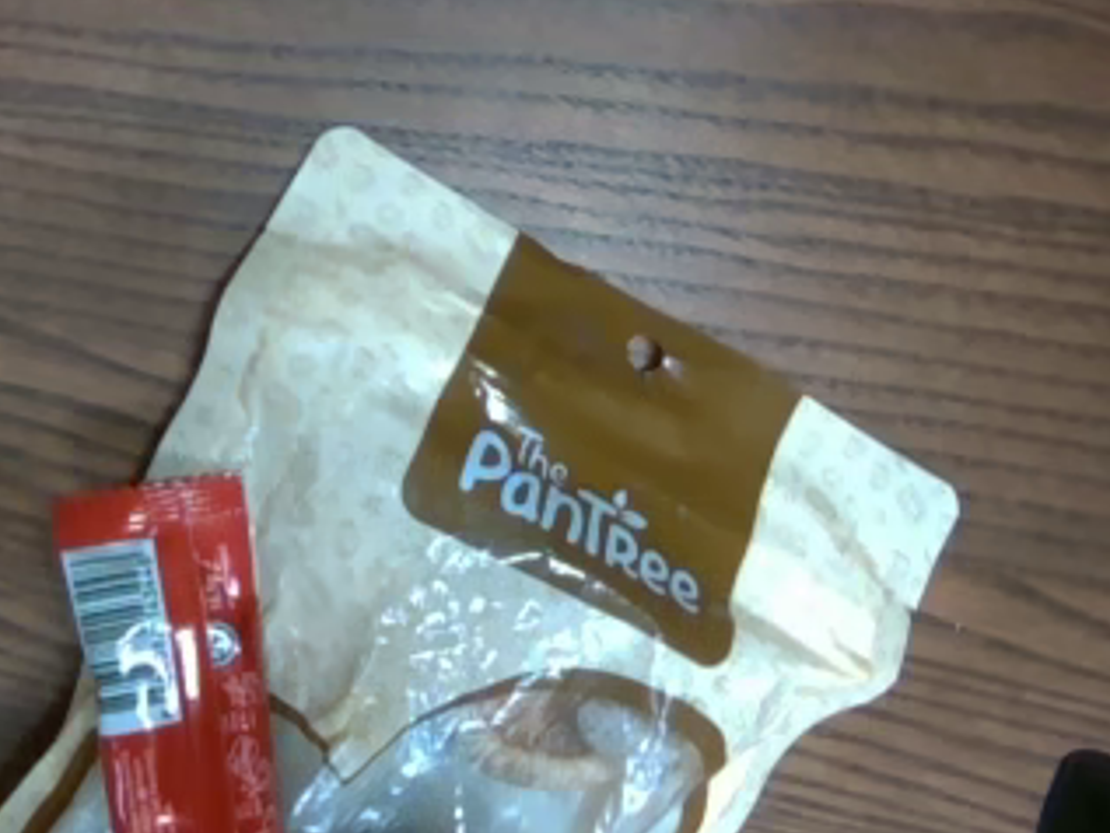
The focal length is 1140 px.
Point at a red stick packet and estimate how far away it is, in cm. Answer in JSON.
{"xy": [155, 540], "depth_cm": 19.9}
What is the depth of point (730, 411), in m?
0.231
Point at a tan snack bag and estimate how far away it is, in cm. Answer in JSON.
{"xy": [600, 547], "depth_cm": 20.7}
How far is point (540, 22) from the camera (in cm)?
22.9
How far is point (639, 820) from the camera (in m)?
0.216
